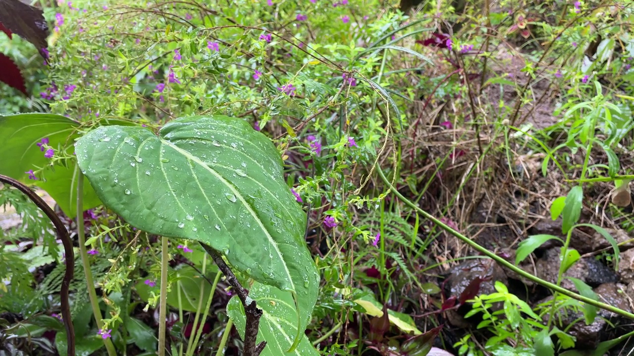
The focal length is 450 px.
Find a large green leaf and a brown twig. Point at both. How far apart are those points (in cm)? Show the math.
Large green leaf: at (208, 196), depth ≈ 31.0 cm
Brown twig: at (246, 303), depth ≈ 31.8 cm
Difference in the image plane ≈ 8.1 cm
Depth difference = 31.8 - 31.0 = 0.8 cm
Straight-line distance = √(difference in the image plane² + depth difference²) = √(8.1² + 0.8²) = 8.1 cm
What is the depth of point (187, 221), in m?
0.288
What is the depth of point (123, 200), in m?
0.295
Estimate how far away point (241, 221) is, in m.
0.301
